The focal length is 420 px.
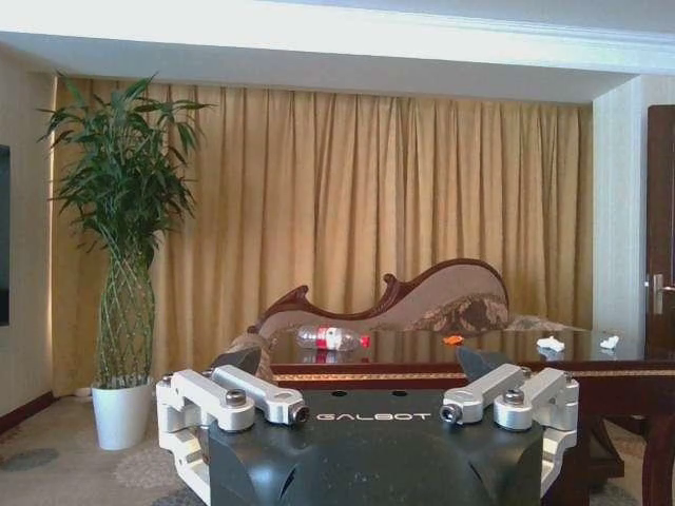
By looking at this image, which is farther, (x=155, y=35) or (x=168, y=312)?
(x=168, y=312)

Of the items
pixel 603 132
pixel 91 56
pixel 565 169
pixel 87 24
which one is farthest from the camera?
pixel 565 169

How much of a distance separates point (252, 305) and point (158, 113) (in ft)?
5.088

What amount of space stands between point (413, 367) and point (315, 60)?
6.866ft

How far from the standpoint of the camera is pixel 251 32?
7.658ft

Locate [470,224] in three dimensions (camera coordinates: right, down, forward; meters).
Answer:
(1.056, -0.276, 3.330)

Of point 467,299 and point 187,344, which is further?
point 187,344

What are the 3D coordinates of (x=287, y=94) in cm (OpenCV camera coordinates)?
(-39.4, -125.0, 315.6)

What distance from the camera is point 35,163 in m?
2.801

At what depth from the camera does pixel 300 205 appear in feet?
10.336

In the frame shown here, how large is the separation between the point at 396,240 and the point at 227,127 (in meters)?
1.530

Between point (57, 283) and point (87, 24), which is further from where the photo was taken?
point (57, 283)

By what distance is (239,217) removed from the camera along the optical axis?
311.0 cm

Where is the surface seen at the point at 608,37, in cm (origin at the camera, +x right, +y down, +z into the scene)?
(165.9, -136.5, 254.7)

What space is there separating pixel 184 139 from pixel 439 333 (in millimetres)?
2120

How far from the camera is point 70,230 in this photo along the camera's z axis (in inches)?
116.18

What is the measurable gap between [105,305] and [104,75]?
1.593m

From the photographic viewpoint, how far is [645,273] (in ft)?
8.204

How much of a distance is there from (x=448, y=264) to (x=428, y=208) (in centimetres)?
70.0

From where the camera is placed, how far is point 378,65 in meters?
2.562

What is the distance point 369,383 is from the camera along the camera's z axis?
40.81 inches

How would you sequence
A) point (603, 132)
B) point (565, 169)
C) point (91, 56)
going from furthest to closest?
1. point (565, 169)
2. point (603, 132)
3. point (91, 56)

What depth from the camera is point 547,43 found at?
2.520 metres
